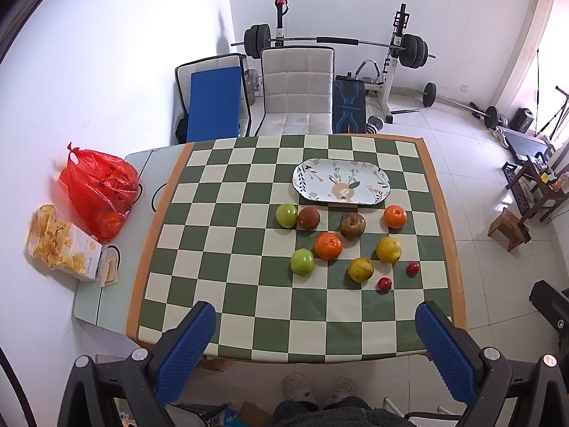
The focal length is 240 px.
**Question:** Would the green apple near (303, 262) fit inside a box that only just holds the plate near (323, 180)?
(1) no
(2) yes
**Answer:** (2) yes

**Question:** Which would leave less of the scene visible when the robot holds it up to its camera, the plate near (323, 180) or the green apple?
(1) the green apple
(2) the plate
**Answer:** (2) the plate

